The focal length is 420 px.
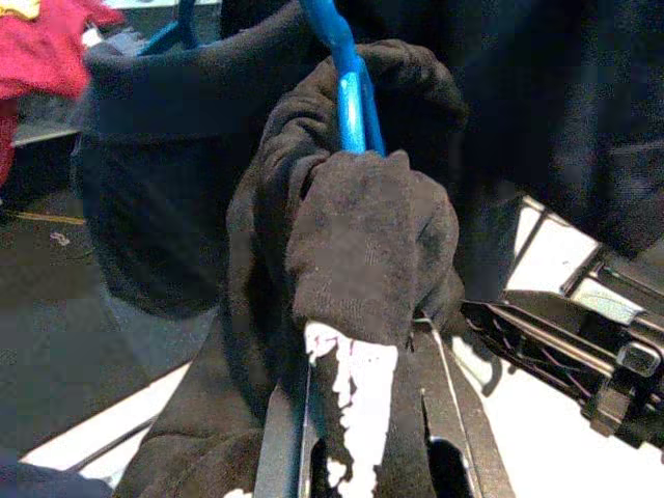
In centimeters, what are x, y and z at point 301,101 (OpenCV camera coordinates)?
(-1.1, -4.9, 14.1)

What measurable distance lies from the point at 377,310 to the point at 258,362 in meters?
0.069

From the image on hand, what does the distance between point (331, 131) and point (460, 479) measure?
106mm

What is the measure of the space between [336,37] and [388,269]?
0.076 metres

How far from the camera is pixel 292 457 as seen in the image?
0.208ft

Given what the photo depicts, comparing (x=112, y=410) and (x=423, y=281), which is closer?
(x=423, y=281)

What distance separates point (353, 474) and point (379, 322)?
23 millimetres

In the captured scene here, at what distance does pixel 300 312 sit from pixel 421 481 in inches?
1.22

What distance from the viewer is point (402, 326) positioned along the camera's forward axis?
6.9 cm

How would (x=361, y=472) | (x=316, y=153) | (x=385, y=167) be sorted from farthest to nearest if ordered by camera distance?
(x=316, y=153) → (x=385, y=167) → (x=361, y=472)

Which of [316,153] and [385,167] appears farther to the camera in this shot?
[316,153]

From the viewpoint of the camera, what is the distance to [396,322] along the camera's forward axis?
6.8cm

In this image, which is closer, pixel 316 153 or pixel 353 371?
pixel 353 371

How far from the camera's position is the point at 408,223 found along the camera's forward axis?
7.9 cm

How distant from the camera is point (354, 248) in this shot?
2.96 inches

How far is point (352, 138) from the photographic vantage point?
108mm

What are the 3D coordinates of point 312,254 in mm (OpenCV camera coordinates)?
(-4, 1, 75)

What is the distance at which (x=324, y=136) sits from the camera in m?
0.135

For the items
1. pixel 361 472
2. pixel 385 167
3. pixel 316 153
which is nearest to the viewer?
pixel 361 472

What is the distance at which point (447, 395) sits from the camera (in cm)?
6.7

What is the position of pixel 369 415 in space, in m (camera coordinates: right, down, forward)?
(0.005, 0.025, 0.063)

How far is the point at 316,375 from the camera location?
0.213 ft

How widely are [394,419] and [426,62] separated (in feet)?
0.478
